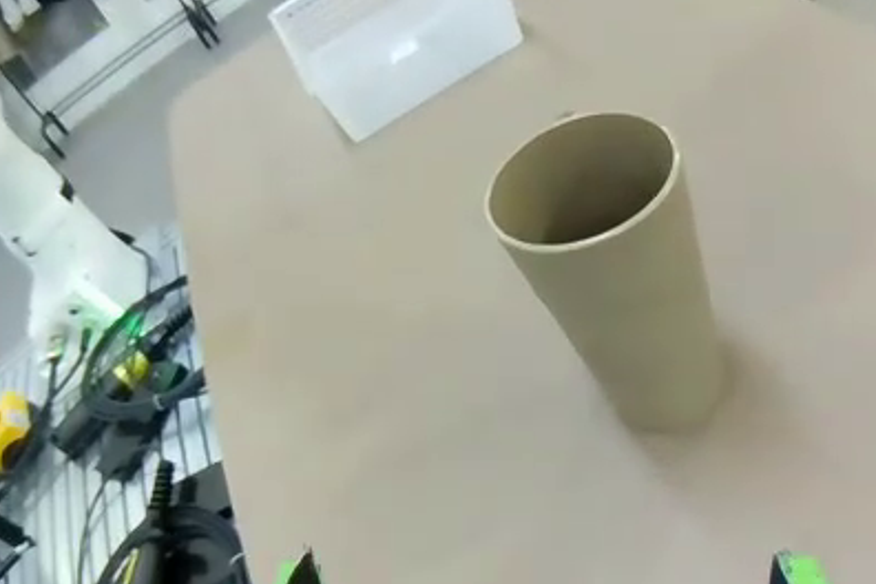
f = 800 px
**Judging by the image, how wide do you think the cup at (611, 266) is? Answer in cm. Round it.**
8 cm.

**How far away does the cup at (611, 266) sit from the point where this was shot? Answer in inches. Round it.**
12 in.

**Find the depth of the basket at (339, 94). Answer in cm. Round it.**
68 cm.

